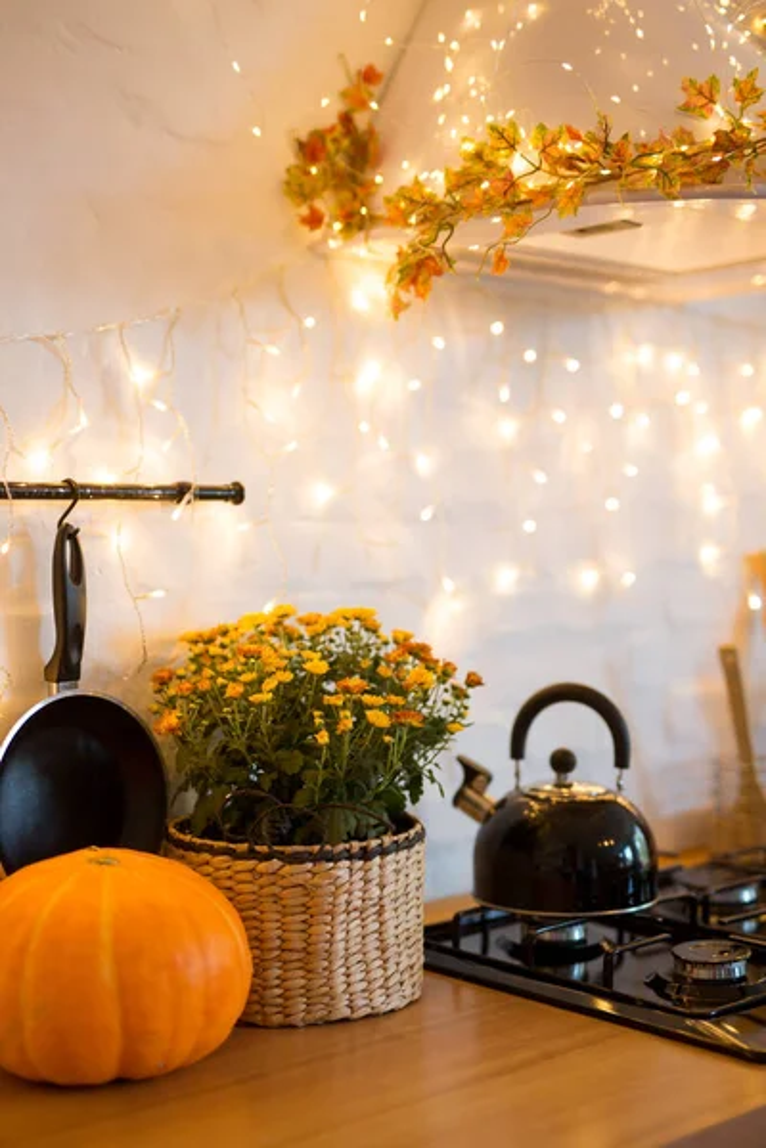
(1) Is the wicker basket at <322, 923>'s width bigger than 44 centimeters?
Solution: No
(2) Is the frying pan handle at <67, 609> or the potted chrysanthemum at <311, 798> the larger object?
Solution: The potted chrysanthemum
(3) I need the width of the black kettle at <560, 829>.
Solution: 23 centimeters
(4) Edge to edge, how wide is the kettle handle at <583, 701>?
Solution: 12 centimeters
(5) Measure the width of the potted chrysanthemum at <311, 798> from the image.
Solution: 25 centimeters
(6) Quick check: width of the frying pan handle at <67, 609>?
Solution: 3 centimeters
